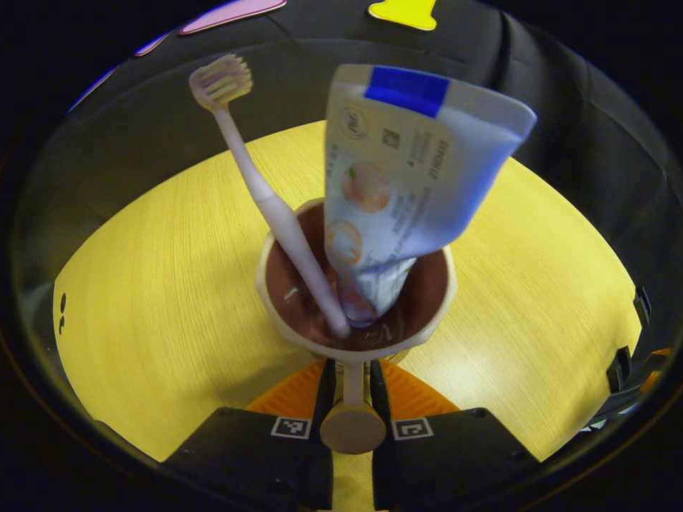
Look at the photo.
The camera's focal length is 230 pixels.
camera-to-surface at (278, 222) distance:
9 cm.
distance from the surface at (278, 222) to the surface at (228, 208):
20 cm.
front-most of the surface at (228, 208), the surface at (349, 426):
The surface at (349, 426).
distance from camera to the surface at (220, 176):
30 cm.
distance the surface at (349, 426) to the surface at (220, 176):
37 cm.
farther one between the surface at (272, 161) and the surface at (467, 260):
The surface at (272, 161).
